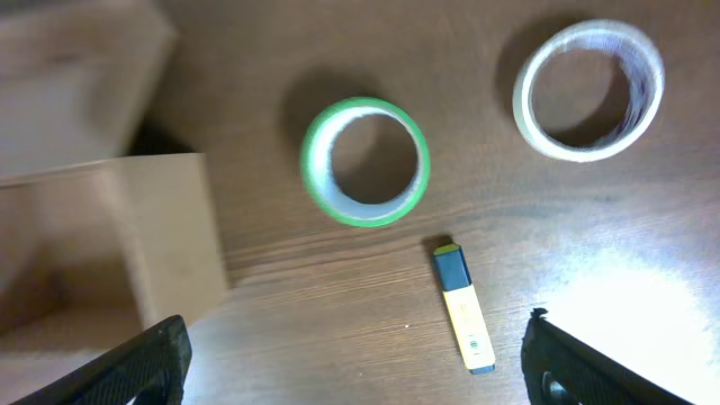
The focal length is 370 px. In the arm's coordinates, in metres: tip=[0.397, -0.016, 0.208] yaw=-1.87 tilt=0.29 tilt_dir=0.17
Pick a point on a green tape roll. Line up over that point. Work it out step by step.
Green tape roll: at (353, 213)
Going straight down, the gripper lands at: (389, 209)
Error right in the image: about -0.028 m
Error up in the image: about -0.004 m
Image right, in the arm's axes = (cos(yaw), sin(yaw)) = (cos(-1.87), sin(-1.87)) = (-0.295, -0.956)
Image up, in the arm's axes = (-sin(yaw), cos(yaw)) = (0.956, -0.295)
Move = error right * image right + error up * image up = -0.028 * (-0.295, -0.956) + (-0.004) * (0.956, -0.295) = (0.004, 0.028) m
Target = tip + move = (0.397, -0.016) + (0.004, 0.028) = (0.401, 0.012) m
Distance to move = sqrt(0.004^2 + 0.028^2) = 0.028 m
Already lined up (within 0.02 m)? 0.028 >= 0.02, so no
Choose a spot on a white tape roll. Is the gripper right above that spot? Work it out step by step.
White tape roll: at (609, 37)
Going straight down, the gripper lands at: (389, 209)
Error right in the image: about 0.147 m
Error up in the image: about 0.120 m
Image right, in the arm's axes = (cos(yaw), sin(yaw)) = (cos(-1.87), sin(-1.87)) = (-0.295, -0.956)
Image up, in the arm's axes = (-sin(yaw), cos(yaw)) = (0.956, -0.295)
Move = error right * image right + error up * image up = 0.147 * (-0.295, -0.956) + 0.120 * (0.956, -0.295) = (0.071, -0.176) m
Target = tip + move = (0.397, -0.016) + (0.071, -0.176) = (0.468, -0.192) m
Distance to move = sqrt(0.071^2 + (-0.176)^2) = 0.190 m
Lined up (within 0.02 m)? 0.190 >= 0.02, so no
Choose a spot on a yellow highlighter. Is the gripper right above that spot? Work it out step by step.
Yellow highlighter: at (458, 290)
Going straight down, the gripper lands at: (389, 209)
Error right in the image: about 0.055 m
Error up in the image: about -0.072 m
Image right, in the arm's axes = (cos(yaw), sin(yaw)) = (cos(-1.87), sin(-1.87)) = (-0.295, -0.956)
Image up, in the arm's axes = (-sin(yaw), cos(yaw)) = (0.956, -0.295)
Move = error right * image right + error up * image up = 0.055 * (-0.295, -0.956) + (-0.072) * (0.956, -0.295) = (-0.085, -0.031) m
Target = tip + move = (0.397, -0.016) + (-0.085, -0.031) = (0.312, -0.047) m
Distance to move = sqrt((-0.085)^2 + (-0.031)^2) = 0.090 m
Lined up (within 0.02 m)? 0.090 >= 0.02, so no
